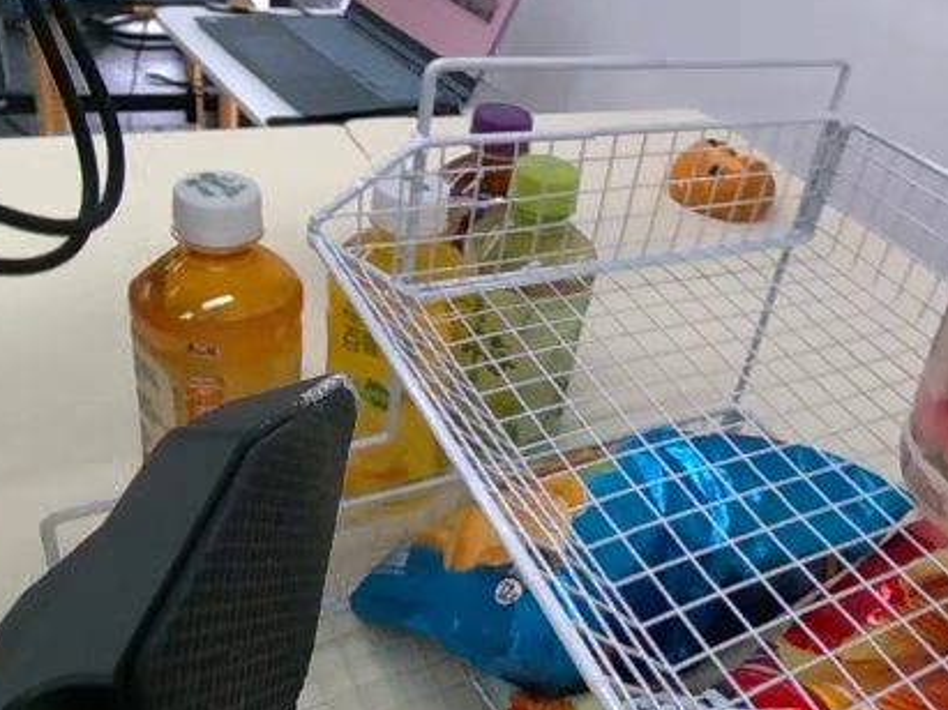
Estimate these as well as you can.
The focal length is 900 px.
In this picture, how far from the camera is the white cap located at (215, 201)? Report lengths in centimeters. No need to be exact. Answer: Estimated at 32 cm.
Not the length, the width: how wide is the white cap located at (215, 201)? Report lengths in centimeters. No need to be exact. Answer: My estimate is 3 cm.
